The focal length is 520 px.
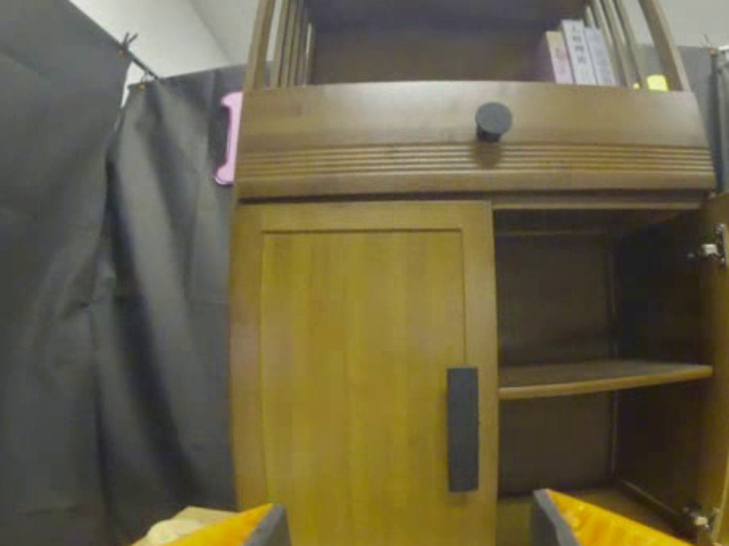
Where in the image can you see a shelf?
(604,380)

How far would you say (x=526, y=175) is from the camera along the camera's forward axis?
0.43m

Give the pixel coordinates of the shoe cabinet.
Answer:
(474, 300)

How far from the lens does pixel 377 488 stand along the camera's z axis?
0.41 metres

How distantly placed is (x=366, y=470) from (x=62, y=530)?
826 millimetres

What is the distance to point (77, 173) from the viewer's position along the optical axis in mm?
963

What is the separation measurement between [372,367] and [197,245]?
70.6 centimetres

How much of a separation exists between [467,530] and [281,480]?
6.91 inches

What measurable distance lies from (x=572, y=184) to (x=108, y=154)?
3.271ft

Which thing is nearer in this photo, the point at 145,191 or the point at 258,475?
the point at 258,475

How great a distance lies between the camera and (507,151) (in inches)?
17.12

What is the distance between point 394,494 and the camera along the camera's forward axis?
1.339 ft

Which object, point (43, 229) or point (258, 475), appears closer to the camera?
point (258, 475)

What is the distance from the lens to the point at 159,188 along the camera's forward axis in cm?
101.6

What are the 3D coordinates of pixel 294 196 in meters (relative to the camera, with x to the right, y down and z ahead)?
(-0.061, -0.075, 0.429)

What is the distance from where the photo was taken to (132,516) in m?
0.96

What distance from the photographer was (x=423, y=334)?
16.56 inches

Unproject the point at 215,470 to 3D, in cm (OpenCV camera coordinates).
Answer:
(-32.5, 48.5, 99.2)
